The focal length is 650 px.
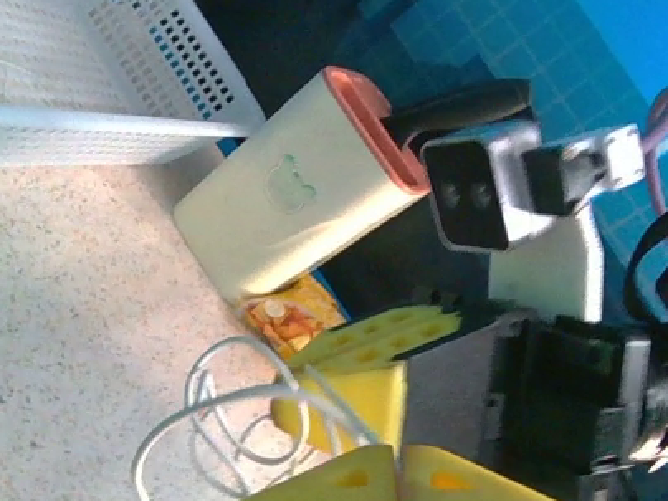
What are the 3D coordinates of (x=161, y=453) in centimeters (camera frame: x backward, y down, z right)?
(-44.9, 13.8, -11.7)

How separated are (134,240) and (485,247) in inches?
15.45

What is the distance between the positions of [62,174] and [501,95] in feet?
1.200

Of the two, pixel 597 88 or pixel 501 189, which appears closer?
pixel 501 189

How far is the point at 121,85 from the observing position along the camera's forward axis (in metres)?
0.653

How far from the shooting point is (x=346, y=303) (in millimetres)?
793

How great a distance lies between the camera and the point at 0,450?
0.368 metres

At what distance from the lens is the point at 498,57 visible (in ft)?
2.229

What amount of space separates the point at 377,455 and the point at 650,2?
66.8 cm

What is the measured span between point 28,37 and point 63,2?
8.6 cm

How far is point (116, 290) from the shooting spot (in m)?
0.505

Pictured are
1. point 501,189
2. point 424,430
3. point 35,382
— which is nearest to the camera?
point 424,430

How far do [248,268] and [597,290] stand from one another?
1.333 ft

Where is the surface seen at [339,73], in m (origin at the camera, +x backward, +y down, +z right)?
(-0.558, -0.153, 0.006)

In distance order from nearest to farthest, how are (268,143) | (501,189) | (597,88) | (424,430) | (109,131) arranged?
(424,430) < (501,189) < (109,131) < (268,143) < (597,88)

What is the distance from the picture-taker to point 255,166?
22.21 inches

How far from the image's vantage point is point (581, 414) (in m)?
0.188

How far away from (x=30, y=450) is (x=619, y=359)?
1.090 ft

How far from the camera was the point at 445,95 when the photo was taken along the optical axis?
1.835 ft

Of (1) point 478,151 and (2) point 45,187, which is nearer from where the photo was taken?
(1) point 478,151

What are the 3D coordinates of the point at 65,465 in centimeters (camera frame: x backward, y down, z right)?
(-39.1, 12.6, -15.7)

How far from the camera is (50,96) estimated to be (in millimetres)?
562

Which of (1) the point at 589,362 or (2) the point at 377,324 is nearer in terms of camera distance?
(1) the point at 589,362
